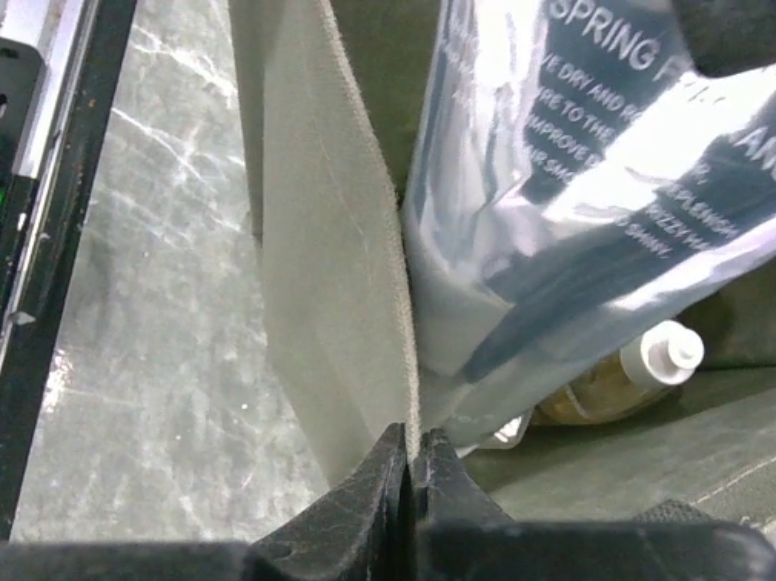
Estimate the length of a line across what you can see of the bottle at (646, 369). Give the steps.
Real size ≈ 8.0 cm
Opposite edges: (562, 425), (698, 336)
Size in the image = √((698 − 562)² + (425 − 336)²) = 163 px
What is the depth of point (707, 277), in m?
0.098
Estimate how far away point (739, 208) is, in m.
0.084
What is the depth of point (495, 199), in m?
0.101
